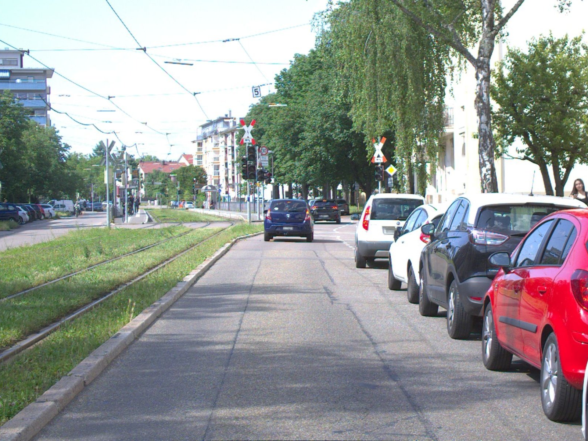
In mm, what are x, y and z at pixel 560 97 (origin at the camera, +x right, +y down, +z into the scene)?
(8775, -4013, 41413)

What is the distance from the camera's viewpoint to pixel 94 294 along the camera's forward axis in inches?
747

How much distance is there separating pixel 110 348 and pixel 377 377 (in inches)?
110

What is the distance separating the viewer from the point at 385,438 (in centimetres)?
812

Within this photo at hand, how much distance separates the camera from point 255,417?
28.5ft

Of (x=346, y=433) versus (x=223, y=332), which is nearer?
(x=346, y=433)

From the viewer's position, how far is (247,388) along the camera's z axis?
388 inches

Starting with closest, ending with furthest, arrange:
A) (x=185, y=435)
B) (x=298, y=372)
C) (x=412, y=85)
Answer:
1. (x=185, y=435)
2. (x=298, y=372)
3. (x=412, y=85)

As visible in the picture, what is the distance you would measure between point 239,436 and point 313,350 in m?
4.52

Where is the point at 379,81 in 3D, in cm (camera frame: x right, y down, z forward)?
(257, -416, 3789)

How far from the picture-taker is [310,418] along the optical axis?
28.7ft

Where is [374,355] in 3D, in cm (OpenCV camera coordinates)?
(78, 130, 1224)

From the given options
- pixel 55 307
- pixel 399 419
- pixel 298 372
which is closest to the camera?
pixel 399 419

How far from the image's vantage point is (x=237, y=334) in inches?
541

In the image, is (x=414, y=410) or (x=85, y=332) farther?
(x=85, y=332)

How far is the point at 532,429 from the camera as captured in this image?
8.47 metres

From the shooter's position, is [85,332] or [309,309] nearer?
[85,332]

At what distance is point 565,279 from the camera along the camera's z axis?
871cm

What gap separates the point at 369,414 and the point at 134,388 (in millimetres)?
2003

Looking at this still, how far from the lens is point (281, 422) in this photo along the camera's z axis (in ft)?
27.7

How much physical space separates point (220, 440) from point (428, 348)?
5.36 meters

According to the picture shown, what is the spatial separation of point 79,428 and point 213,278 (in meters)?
15.1

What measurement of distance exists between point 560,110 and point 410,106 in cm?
639
